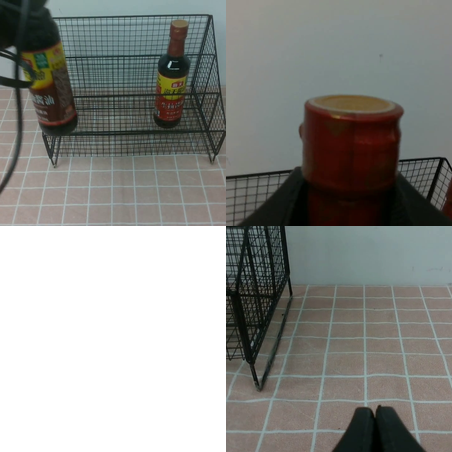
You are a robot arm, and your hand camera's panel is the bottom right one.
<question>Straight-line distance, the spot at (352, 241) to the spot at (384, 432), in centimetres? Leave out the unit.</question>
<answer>49.3</answer>
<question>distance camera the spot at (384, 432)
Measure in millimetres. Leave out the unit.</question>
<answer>93</answer>
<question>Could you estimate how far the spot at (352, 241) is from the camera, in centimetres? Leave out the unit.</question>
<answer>54.9</answer>
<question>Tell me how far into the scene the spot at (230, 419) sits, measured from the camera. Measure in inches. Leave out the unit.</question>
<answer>13.3</answer>
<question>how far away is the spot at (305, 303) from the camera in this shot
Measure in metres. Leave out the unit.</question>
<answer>0.543</answer>
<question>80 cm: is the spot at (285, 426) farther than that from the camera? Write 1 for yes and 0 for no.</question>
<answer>0</answer>
